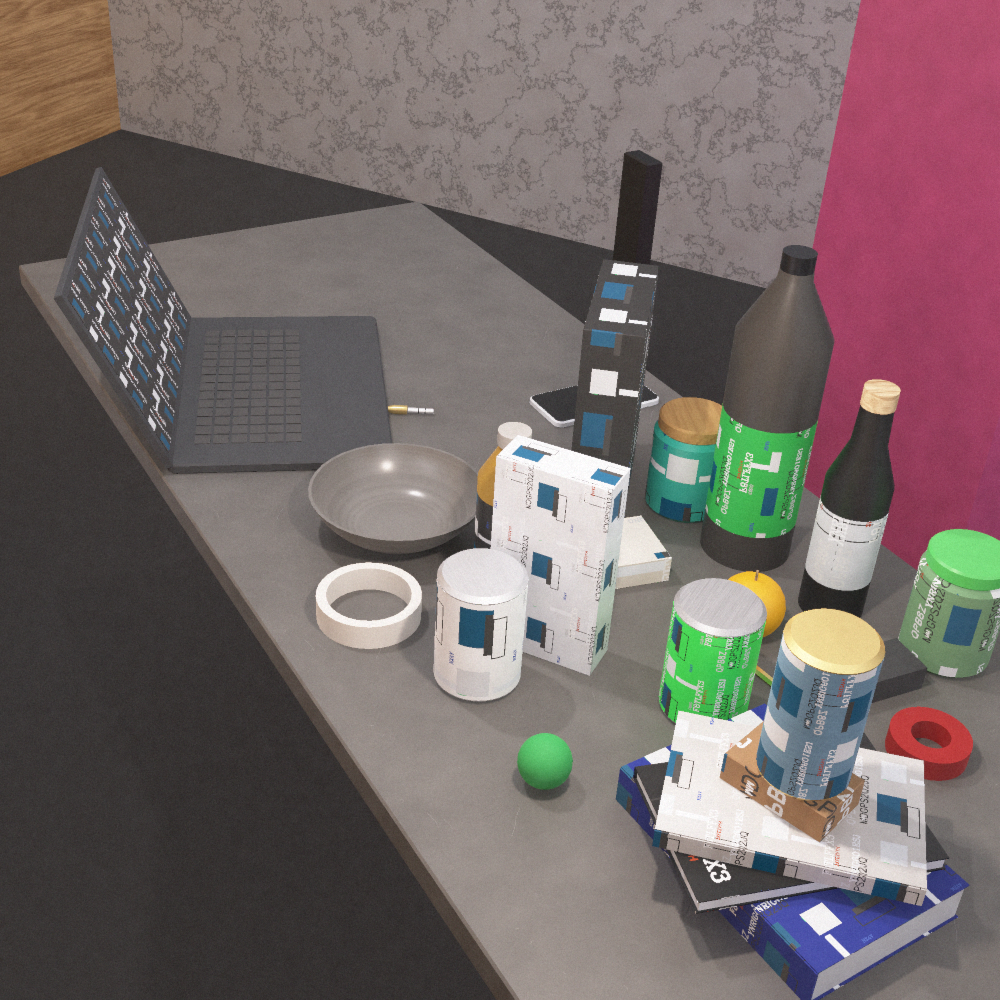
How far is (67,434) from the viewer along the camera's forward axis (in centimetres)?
298.0

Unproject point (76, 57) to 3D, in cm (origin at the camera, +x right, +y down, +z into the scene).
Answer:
(-137.8, -144.0, 437.7)

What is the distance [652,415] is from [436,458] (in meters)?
0.300

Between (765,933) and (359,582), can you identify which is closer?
(765,933)

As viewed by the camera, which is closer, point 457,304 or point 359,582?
point 359,582

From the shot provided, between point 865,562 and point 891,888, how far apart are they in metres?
0.362

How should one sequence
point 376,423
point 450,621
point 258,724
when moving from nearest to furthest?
1. point 450,621
2. point 376,423
3. point 258,724

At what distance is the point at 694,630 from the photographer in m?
1.048

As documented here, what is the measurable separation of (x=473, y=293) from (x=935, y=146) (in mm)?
977

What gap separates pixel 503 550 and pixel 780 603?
0.835 ft

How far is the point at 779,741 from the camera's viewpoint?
2.978 feet

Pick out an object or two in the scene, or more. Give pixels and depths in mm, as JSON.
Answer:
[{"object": "can", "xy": [712, 649], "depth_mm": 1049}]

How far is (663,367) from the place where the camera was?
340.1cm

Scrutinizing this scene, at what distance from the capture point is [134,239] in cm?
155.1

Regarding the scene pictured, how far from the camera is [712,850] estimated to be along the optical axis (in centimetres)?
92.6

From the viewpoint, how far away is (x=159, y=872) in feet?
6.495

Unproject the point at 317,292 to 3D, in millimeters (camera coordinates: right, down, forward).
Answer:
(-239, -272, 1761)

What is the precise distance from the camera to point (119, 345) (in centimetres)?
135.9
